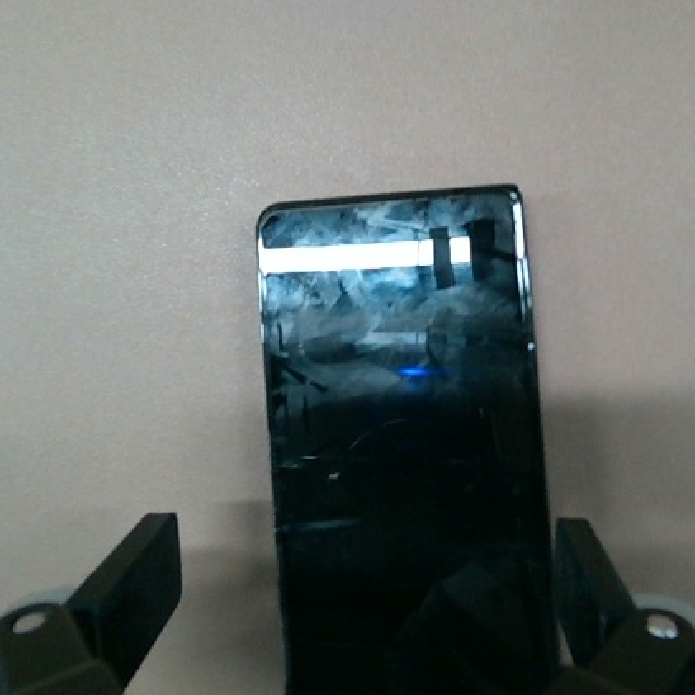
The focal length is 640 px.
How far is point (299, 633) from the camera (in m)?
0.168
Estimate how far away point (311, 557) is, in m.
0.169
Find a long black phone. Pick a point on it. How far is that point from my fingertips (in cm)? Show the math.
Where the fingertips would meet: at (373, 534), depth ~ 16.4 cm
Long black phone: at (401, 448), depth ~ 17.0 cm
Forward = object depth - fingertip depth = 17.0 - 16.4 = 0.6 cm
Right of the fingertips ~ 0.7 cm
Down from the fingertips ~ -2.1 cm
Straight-line distance = sqrt(forward**2 + right**2 + down**2) = sqrt(0.6**2 + 0.7**2 + (-2.1)**2) = 2.3 cm
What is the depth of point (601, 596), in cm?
11.5
